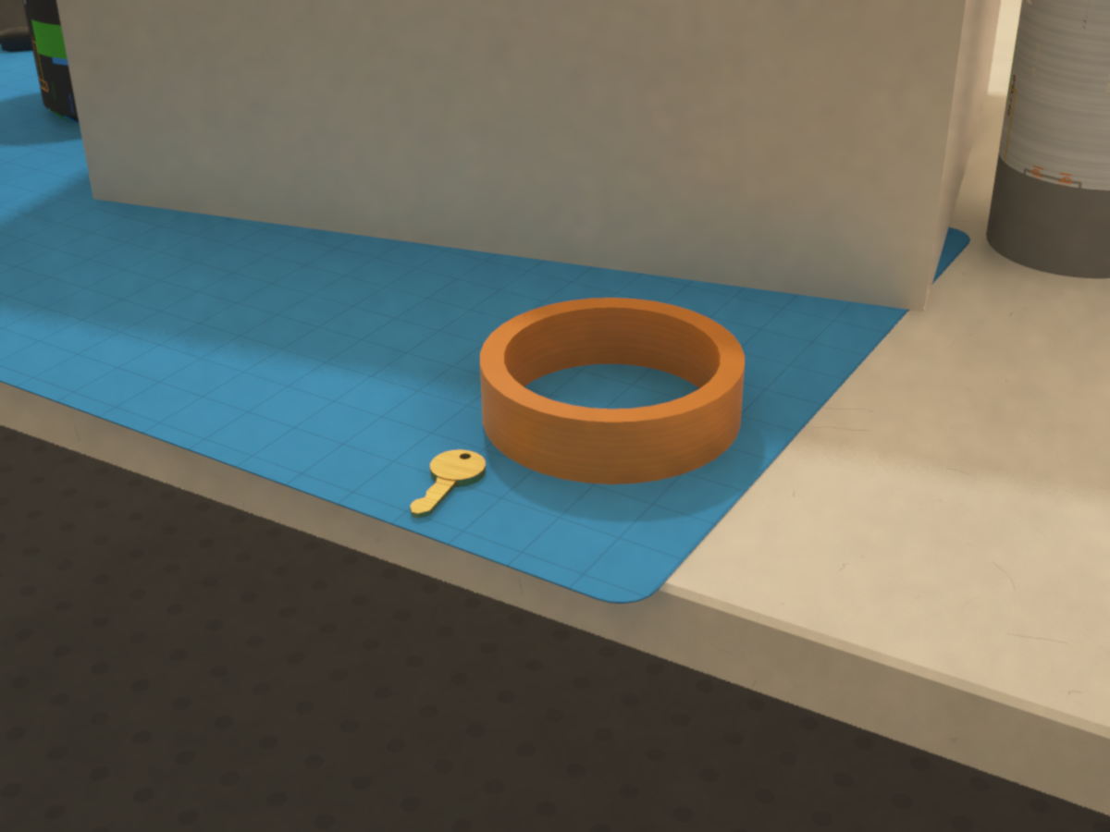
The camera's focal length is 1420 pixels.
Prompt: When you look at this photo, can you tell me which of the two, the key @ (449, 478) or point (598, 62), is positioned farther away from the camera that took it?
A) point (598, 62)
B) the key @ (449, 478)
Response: A

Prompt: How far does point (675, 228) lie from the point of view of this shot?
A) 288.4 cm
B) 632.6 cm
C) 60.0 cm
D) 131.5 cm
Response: C

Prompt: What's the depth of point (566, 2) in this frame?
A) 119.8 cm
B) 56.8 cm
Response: B

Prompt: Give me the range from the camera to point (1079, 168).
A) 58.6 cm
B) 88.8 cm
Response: A

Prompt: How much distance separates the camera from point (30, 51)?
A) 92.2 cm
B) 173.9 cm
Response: A

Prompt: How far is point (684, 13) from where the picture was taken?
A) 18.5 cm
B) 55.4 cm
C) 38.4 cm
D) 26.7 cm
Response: B

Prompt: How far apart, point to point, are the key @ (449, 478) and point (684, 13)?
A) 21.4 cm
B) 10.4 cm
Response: A

